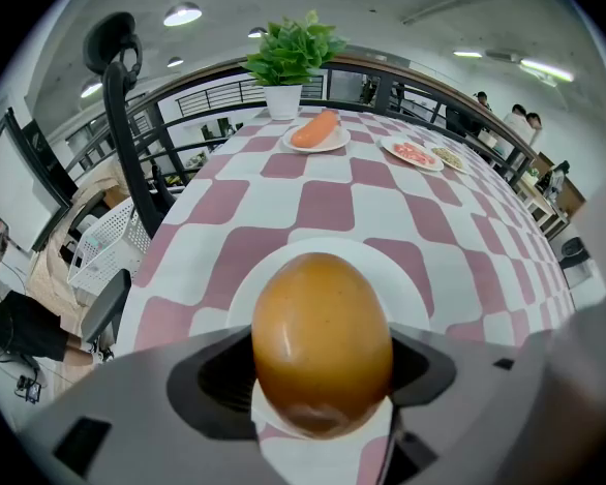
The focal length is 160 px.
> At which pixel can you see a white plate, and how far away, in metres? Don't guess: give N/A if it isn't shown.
(404, 288), 0.11 m
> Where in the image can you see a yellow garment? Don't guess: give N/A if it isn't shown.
N/A
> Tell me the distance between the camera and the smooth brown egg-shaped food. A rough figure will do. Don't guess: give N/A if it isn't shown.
0.06 m
